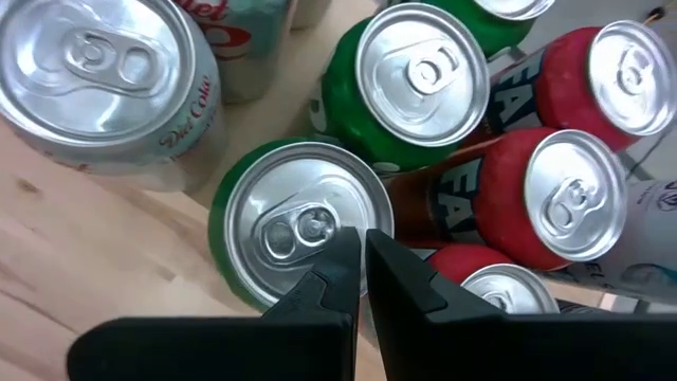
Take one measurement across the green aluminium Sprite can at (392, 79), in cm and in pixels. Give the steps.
Real size ≈ 5.9 cm
Edge pixels: (338, 45), (471, 129)
Apparent size = √((471 − 338)² + (129 − 45)²) = 157 px
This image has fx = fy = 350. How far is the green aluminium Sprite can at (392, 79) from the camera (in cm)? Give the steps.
Distance from the camera = focal length × real size ÷ apparent size = 350 × 5.9 ÷ 157 = 13.2 cm
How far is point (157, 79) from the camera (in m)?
0.101
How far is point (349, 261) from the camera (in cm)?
8.0
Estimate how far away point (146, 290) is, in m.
0.330
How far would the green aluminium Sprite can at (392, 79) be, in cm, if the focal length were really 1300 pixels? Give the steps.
Distance from the camera = focal length × real size ÷ apparent size = 1300 × 5.9 ÷ 157 = 48.9 cm
